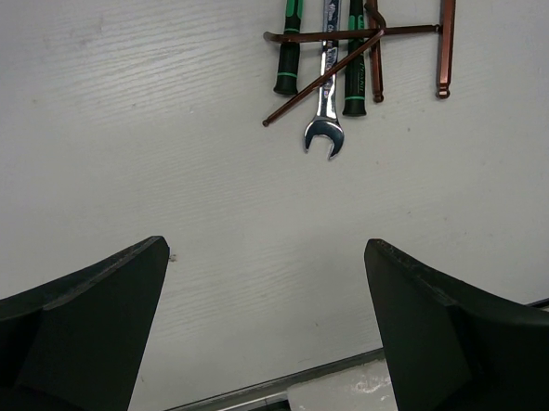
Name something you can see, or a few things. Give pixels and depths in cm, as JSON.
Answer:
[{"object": "open-end wrench", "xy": [324, 115], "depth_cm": 29.9}, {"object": "desk", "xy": [126, 115], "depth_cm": 29.0}]

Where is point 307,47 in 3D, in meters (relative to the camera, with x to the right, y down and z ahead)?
(0.026, -0.128, 0.292)

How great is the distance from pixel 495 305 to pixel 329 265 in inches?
9.72

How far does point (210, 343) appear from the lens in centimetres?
32.5

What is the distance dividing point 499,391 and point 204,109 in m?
0.273

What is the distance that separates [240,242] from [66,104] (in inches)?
6.96

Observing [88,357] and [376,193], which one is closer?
[88,357]

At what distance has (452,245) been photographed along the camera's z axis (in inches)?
12.91

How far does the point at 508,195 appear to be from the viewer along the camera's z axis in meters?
0.325

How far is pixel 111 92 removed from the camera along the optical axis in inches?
11.27

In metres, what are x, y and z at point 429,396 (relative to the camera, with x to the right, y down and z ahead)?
(0.038, 0.047, 0.088)

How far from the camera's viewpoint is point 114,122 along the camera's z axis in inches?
11.41

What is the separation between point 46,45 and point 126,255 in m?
0.246

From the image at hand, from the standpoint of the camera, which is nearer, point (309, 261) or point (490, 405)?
point (490, 405)

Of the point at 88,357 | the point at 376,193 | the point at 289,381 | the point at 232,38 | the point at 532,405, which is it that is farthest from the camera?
the point at 289,381

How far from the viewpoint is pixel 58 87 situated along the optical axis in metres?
0.283

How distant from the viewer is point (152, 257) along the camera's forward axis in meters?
0.134

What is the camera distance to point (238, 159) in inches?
11.87
